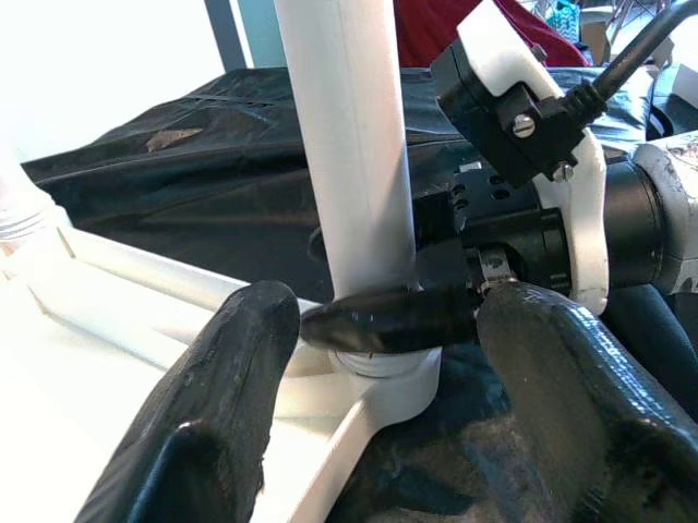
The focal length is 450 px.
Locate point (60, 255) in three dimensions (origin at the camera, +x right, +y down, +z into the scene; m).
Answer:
(-0.204, -0.004, 0.313)

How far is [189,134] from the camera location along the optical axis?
51.8 centimetres

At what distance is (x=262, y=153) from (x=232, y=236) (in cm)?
9.0

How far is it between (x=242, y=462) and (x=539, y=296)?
0.191ft

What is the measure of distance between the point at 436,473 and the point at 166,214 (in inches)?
11.53

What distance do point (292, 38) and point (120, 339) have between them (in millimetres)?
201

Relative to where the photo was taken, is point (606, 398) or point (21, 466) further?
point (21, 466)

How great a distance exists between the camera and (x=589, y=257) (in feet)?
0.46

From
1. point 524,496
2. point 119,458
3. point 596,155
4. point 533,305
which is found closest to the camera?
point 119,458

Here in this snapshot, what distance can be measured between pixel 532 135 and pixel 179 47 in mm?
780

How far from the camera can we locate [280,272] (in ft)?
0.95

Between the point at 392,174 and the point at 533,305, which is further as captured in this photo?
the point at 392,174

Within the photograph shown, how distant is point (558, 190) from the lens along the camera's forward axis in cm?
13.9

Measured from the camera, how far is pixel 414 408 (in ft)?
0.65

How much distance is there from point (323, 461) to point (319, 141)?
0.373 ft

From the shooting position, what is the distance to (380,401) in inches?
7.49

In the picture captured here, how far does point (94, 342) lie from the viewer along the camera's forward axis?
0.875 ft

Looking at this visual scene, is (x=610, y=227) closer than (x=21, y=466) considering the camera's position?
Yes

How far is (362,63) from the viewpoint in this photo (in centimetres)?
13.1

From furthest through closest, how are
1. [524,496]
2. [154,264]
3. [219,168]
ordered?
1. [219,168]
2. [154,264]
3. [524,496]

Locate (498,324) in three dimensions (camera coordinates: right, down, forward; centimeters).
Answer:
(3.1, 1.3, 9.3)

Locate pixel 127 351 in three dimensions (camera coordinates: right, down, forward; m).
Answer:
(-0.128, 0.052, 0.254)

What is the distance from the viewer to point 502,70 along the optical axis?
0.389 feet
